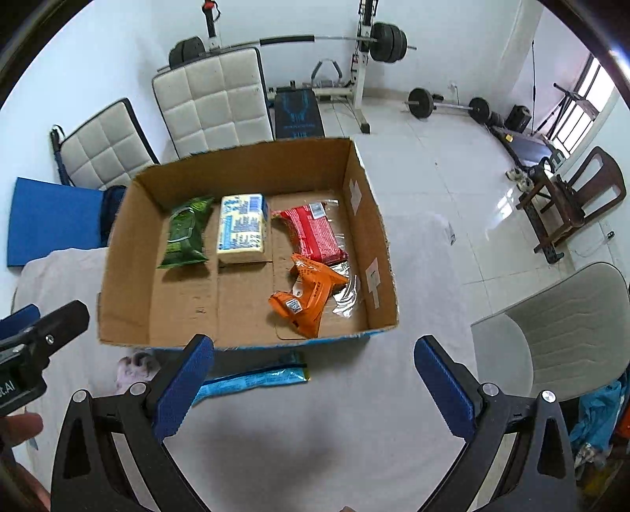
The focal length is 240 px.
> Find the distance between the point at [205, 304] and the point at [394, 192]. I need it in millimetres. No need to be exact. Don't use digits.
One thousand two hundred eighty-nine millimetres.
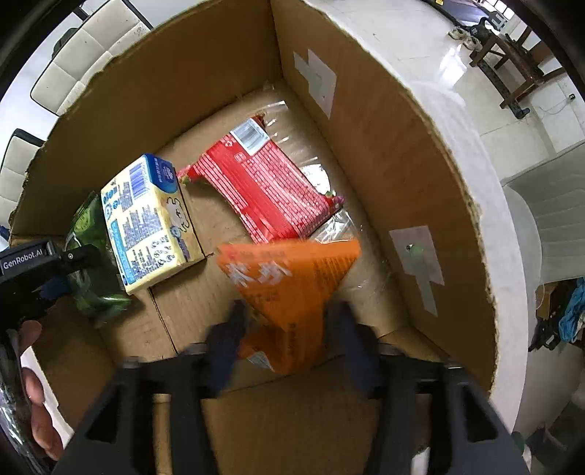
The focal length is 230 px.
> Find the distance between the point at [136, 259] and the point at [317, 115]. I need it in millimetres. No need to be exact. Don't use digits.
One hundred seventy-two millimetres.
